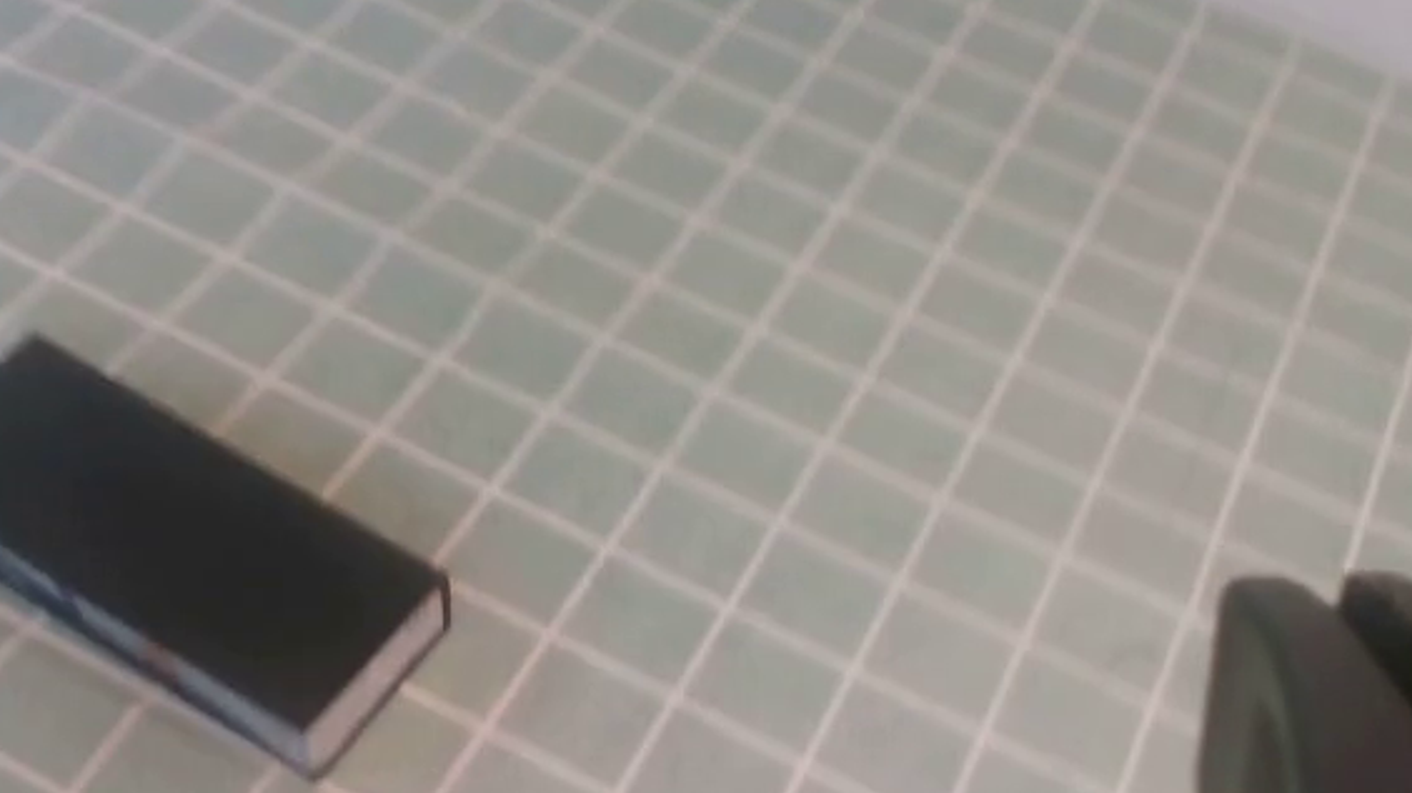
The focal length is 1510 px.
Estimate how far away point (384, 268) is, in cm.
60.6
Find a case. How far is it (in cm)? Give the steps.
Position in the image: (176, 539)
Edges: (110, 653), (232, 449)
Span in the image = sqrt((232 - 110)**2 + (653 - 449)**2) = 238 px
Physical span ~ 7.3 cm
Depth = focal length * physical span / span in the image = 1510 * 7.3 / 238 = 46.3 cm
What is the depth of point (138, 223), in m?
0.605
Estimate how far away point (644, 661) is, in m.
0.514
